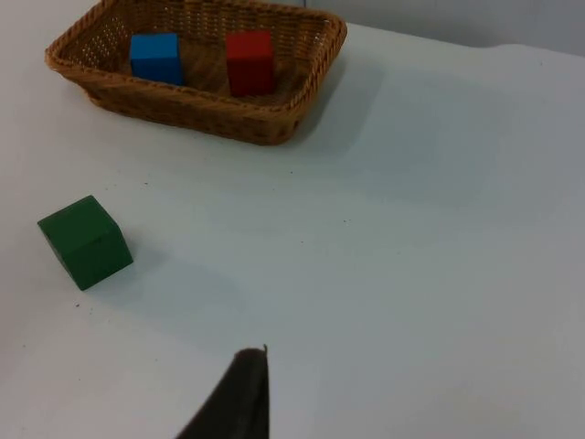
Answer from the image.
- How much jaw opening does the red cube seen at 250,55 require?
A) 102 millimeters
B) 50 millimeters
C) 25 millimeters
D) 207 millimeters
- B) 50 millimeters
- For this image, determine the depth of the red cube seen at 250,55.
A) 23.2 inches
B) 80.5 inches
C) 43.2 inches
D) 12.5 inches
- A) 23.2 inches
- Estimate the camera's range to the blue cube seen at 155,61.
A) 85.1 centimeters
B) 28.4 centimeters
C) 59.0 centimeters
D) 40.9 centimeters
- C) 59.0 centimeters
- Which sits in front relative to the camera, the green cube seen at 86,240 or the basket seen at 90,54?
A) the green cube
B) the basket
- A) the green cube
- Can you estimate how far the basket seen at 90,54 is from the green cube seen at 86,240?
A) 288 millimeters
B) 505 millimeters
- A) 288 millimeters
